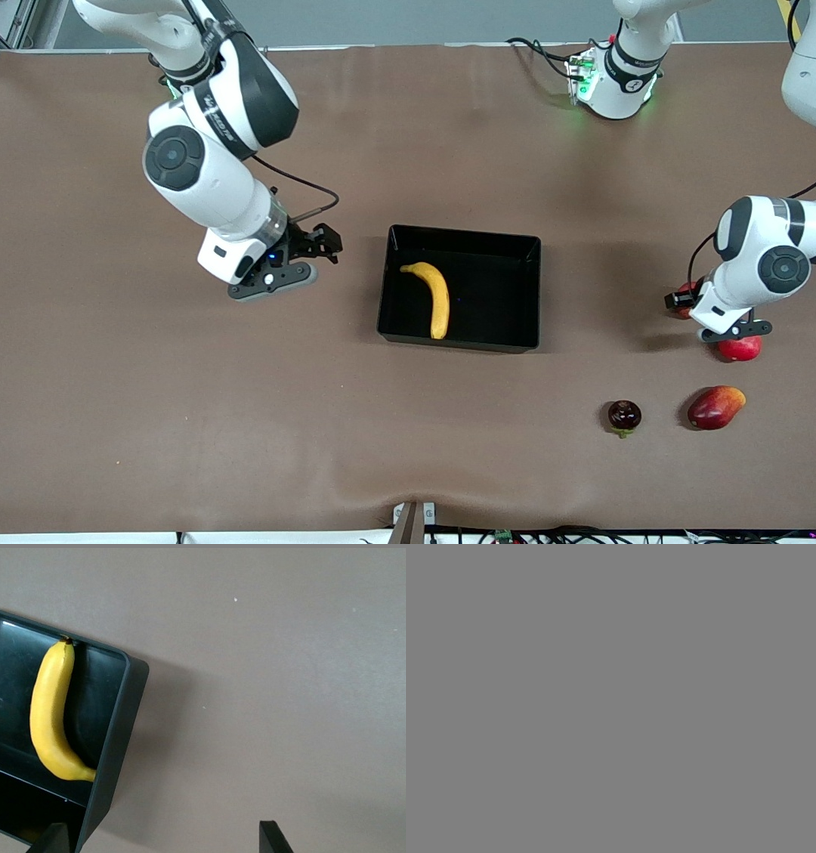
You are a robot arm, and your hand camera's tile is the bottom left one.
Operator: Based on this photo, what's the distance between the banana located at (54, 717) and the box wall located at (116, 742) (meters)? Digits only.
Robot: 0.104
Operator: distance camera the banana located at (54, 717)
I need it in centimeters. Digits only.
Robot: 40.4
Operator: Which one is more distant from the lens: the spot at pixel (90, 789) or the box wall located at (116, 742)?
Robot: spot at pixel (90, 789)
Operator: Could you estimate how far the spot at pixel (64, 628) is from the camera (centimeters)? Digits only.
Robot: 43.3
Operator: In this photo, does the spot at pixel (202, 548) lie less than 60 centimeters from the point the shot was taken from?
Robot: yes
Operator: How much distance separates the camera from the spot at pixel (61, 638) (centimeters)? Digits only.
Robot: 42.9
